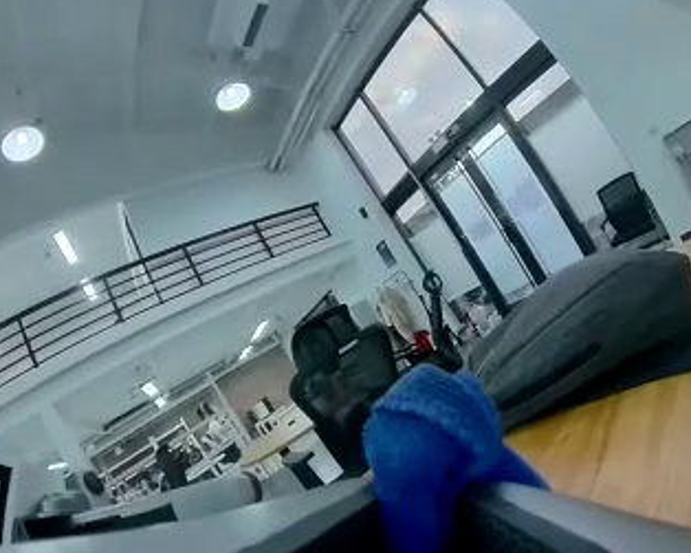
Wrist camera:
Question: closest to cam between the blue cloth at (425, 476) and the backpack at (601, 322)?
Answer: blue cloth

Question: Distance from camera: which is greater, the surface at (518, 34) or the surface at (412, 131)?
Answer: surface at (412, 131)

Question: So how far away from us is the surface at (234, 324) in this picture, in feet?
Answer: 18.7

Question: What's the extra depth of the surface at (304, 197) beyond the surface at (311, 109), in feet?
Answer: 3.7

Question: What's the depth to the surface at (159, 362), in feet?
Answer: 17.3

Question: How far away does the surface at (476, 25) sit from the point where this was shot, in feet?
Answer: 11.6

